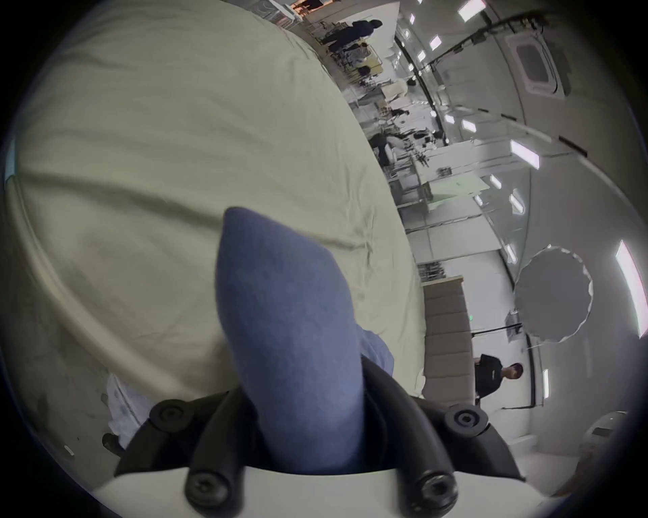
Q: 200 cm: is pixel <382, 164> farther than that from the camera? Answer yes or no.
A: yes
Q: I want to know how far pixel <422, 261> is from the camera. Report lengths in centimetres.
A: Somewhere near 302.0 cm.
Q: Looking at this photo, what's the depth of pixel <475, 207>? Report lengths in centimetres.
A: I'd say 307.2 cm.
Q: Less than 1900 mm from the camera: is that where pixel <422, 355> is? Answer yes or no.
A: yes
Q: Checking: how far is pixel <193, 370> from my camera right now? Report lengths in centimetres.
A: Approximately 10.2 cm.
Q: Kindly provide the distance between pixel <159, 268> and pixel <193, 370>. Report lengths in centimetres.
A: roughly 7.5 cm
